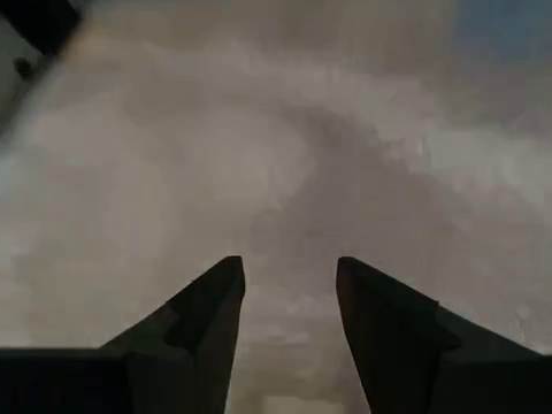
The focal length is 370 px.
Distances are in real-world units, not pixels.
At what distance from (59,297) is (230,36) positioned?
0.662 feet

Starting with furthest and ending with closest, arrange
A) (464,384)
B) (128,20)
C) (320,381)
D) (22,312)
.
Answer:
(128,20)
(22,312)
(320,381)
(464,384)

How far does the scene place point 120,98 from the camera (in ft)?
0.78

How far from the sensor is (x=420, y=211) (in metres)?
0.17

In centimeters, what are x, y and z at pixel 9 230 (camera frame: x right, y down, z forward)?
(-14.0, 1.2, 18.6)

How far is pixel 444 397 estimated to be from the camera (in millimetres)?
58

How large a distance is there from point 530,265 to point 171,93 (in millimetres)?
208

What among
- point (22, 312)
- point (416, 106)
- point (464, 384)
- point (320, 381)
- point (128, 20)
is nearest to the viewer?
point (464, 384)

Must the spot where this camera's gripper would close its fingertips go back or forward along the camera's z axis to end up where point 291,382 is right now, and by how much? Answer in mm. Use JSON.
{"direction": "forward", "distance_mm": 24}

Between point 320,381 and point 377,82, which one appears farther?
point 377,82

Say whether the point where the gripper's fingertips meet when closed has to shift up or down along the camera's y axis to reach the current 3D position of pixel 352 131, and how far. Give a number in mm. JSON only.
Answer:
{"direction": "up", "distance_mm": 58}

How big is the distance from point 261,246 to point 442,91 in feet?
0.43

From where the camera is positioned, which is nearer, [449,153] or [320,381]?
[320,381]

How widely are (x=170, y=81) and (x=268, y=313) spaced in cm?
16.9

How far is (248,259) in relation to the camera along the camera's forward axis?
0.16 metres

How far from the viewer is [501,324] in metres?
0.14

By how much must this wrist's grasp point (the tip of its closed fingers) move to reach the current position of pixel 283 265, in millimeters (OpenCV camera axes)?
(0, 6, 50)

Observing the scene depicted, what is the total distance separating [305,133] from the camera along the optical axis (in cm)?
20.2

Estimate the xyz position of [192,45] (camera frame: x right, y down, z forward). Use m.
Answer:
(-0.060, -0.115, 0.261)

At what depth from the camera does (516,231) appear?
0.16 metres

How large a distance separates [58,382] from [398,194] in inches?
6.38

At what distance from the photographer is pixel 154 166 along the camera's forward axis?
20.0 centimetres

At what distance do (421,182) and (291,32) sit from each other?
146mm

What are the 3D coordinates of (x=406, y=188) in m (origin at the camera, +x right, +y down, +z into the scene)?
(0.060, -0.009, 0.175)

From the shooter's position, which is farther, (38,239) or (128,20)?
(128,20)

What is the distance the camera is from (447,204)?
169mm

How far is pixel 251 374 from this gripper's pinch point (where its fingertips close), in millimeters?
52
